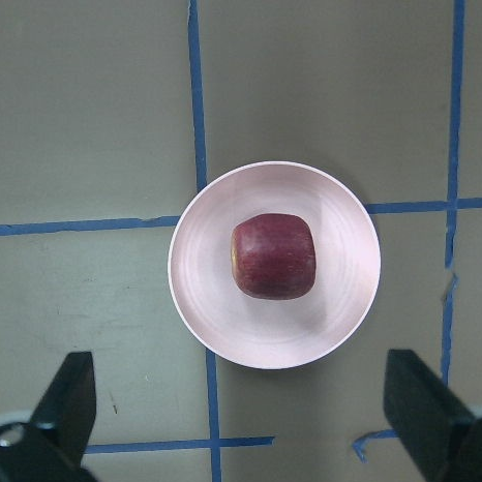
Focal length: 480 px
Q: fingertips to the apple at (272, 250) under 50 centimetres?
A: Yep
